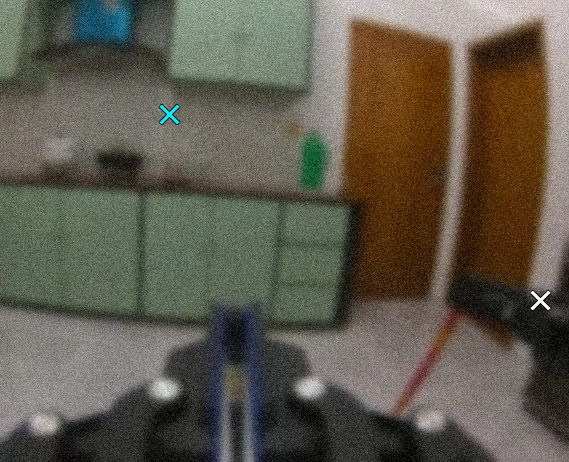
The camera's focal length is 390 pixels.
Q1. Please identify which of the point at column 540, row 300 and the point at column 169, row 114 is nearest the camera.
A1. The point at column 540, row 300.

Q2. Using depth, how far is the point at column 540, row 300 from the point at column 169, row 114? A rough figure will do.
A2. 2.5m.

